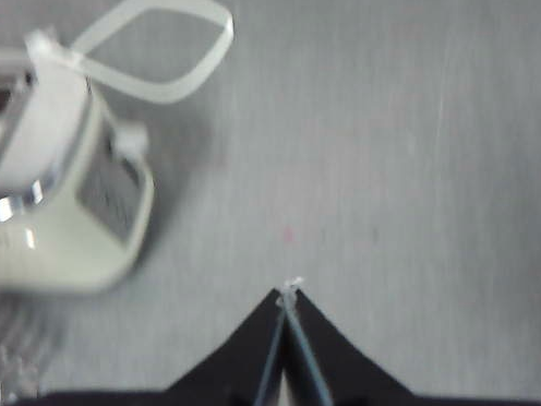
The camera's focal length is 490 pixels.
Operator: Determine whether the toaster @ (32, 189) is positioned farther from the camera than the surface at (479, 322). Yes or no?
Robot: No
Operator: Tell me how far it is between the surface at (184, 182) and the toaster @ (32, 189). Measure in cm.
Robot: Roughly 21.2 centimeters in a straight line.
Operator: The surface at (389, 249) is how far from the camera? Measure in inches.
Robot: About 19.2 inches.
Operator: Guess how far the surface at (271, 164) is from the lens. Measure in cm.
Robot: 54.6 centimeters from the camera.
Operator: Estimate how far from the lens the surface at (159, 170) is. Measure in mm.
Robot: It's 557 millimeters away.
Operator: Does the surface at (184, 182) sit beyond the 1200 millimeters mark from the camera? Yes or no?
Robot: No
